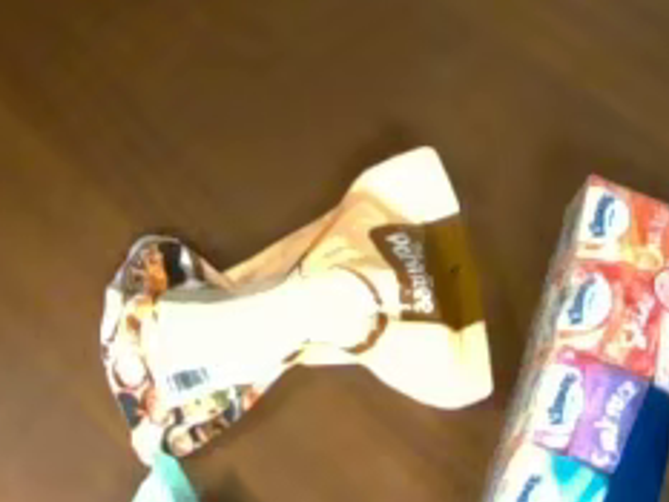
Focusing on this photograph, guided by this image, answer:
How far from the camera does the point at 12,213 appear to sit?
574mm

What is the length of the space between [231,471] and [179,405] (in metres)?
0.046

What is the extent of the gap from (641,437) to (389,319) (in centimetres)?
13.7

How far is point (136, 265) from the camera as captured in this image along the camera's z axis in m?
0.547

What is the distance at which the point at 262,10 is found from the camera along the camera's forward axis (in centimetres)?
65.4

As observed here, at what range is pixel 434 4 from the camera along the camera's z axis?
0.667 m

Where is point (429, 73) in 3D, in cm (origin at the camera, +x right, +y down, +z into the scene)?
(6.3, -12.2, 64.1)

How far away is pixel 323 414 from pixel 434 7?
0.304m

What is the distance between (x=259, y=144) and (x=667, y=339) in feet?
0.872

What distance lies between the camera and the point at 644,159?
2.050 ft

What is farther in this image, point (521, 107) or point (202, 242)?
point (521, 107)

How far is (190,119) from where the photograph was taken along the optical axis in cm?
61.3

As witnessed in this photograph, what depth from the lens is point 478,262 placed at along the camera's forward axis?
0.586 meters

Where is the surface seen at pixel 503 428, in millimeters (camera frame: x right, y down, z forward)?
(89, 94, 530)

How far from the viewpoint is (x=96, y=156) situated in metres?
0.595

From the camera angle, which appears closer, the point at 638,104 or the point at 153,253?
the point at 153,253

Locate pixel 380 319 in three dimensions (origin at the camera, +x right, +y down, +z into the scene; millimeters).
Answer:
(24, 37, 529)

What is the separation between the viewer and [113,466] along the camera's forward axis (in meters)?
0.517

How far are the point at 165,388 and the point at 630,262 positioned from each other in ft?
0.853

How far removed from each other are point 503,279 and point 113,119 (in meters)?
0.270

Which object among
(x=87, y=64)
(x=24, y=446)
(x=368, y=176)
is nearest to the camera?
(x=24, y=446)

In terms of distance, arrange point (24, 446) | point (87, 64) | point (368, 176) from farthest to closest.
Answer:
1. point (87, 64)
2. point (368, 176)
3. point (24, 446)

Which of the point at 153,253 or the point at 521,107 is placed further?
the point at 521,107
